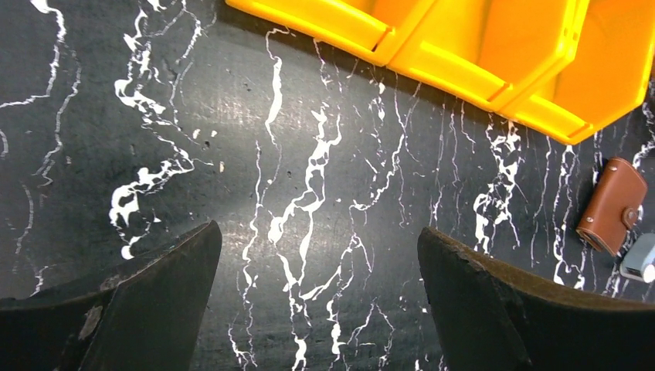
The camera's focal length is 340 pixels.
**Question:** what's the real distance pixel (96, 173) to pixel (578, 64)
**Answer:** 45.4 centimeters

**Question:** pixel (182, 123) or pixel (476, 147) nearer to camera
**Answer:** pixel (182, 123)

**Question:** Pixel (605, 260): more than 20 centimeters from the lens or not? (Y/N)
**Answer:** Y

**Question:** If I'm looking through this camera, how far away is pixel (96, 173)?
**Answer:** 21.0 centimeters

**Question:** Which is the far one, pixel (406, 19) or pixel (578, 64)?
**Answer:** pixel (578, 64)

